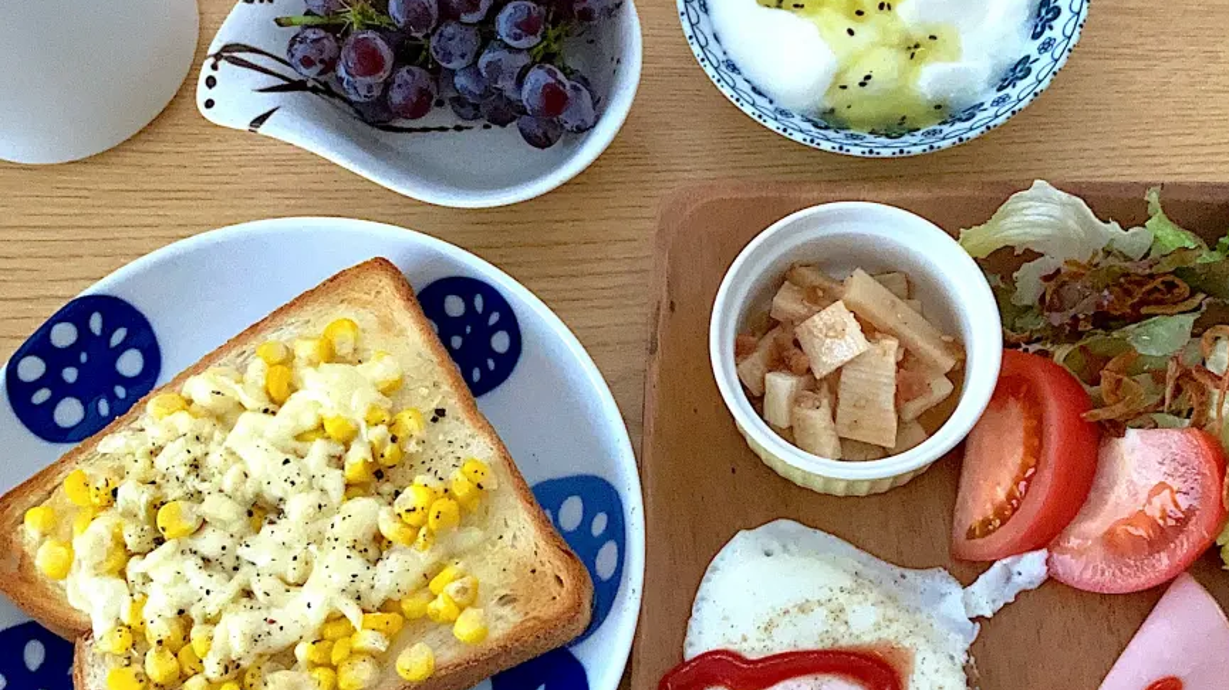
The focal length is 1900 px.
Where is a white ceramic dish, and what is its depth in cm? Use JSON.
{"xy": [409, 152], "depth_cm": 55.8}
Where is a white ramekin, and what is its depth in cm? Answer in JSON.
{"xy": [841, 254], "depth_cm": 55.0}
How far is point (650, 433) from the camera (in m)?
0.545
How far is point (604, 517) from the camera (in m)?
0.523
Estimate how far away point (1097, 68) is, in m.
0.580
